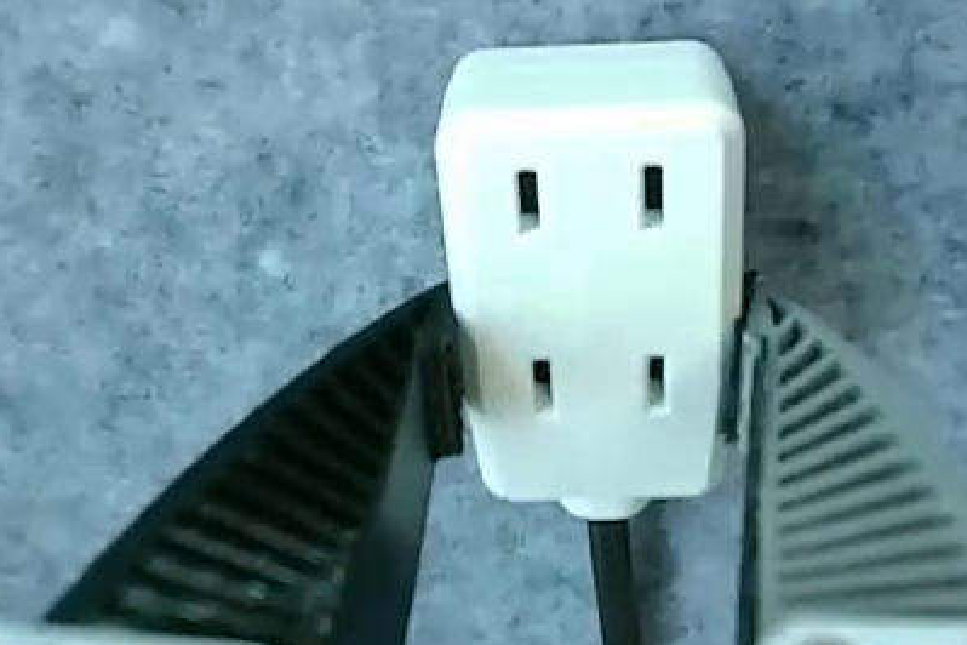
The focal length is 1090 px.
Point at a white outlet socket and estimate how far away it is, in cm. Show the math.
Position in the image: (590, 224)
Opposite edges: (452, 288), (743, 276)
Size in pixels = sqrt((743 - 452)**2 + (288 - 276)**2) = 291 px
True size ~ 2.9 cm
Depth = focal length * true size / size in pixels = 1090 * 2.9 / 291 = 10.9 cm
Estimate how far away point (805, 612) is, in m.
0.08
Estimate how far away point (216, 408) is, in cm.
14.1
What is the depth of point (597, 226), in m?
0.11
